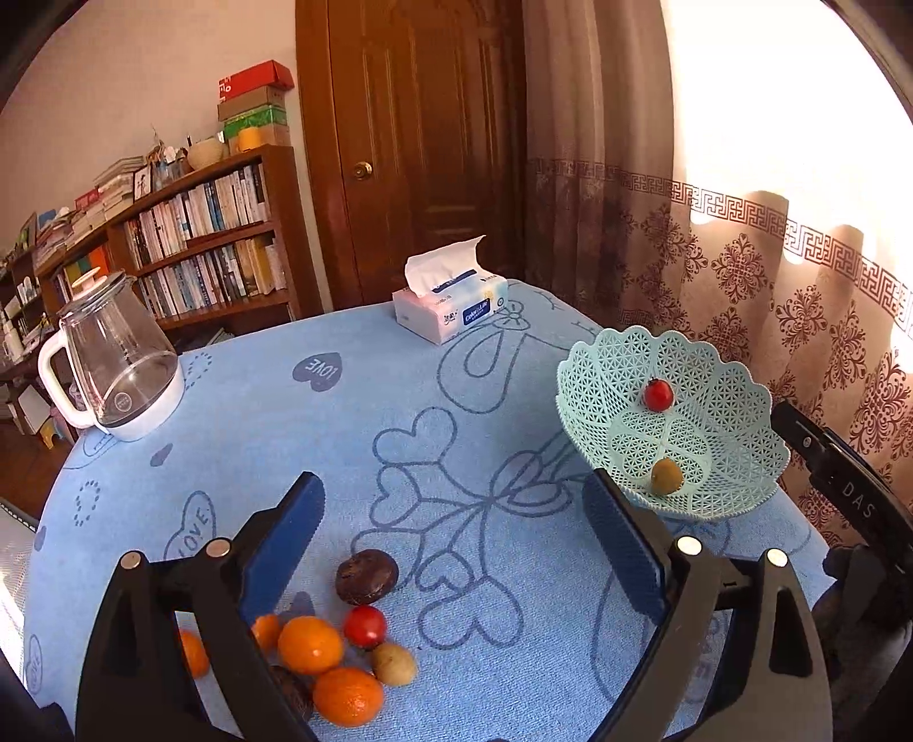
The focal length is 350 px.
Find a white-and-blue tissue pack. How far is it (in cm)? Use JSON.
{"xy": [451, 311], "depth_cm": 40.6}
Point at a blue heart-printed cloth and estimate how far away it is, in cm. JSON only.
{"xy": [400, 400], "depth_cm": 33.8}
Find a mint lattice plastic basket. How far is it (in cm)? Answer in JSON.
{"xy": [736, 411], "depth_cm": 25.2}
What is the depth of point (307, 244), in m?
1.19
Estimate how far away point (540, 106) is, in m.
0.79
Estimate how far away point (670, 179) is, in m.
0.67
